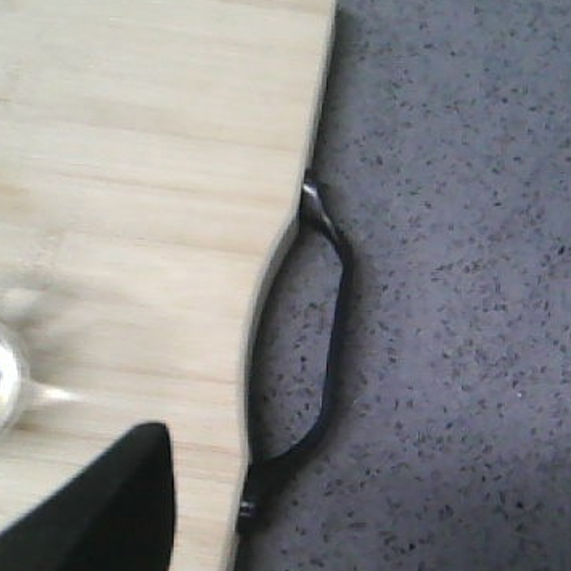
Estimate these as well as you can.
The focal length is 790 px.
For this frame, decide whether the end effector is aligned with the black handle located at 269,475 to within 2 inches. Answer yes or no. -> No
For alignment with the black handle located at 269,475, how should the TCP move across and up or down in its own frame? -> Shift 1.4 inches left and 2.4 inches down.
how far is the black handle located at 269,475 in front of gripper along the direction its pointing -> Roughly 3.3 inches ahead of the tips.
